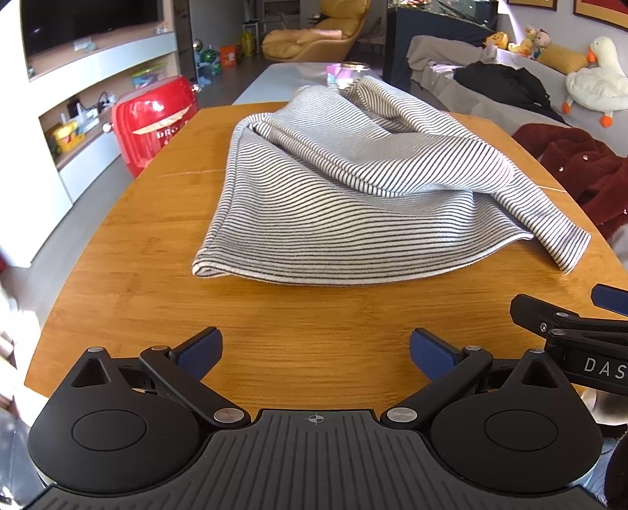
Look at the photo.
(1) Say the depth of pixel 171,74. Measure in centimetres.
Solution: 215.0 cm
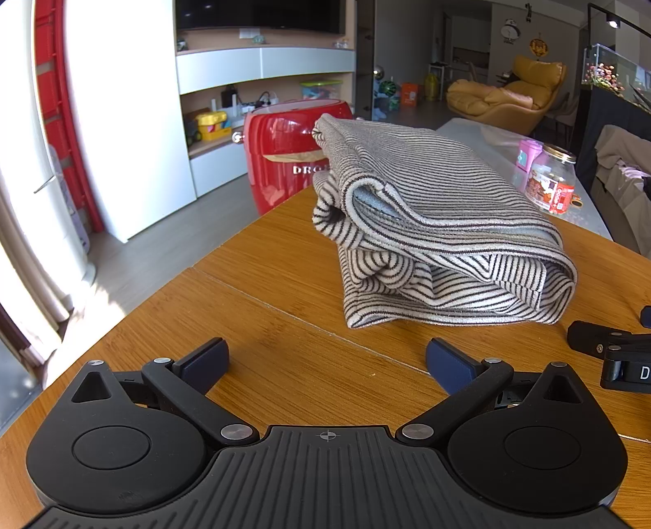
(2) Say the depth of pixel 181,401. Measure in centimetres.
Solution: 7.0 cm
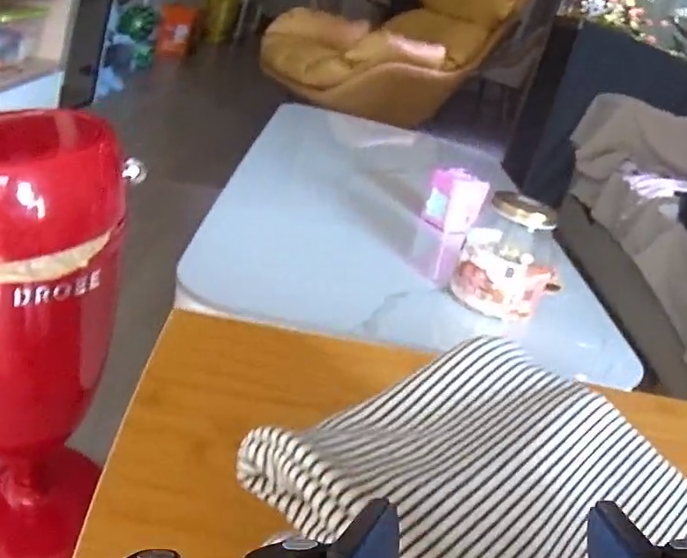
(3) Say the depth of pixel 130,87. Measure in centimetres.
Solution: 345.6 cm
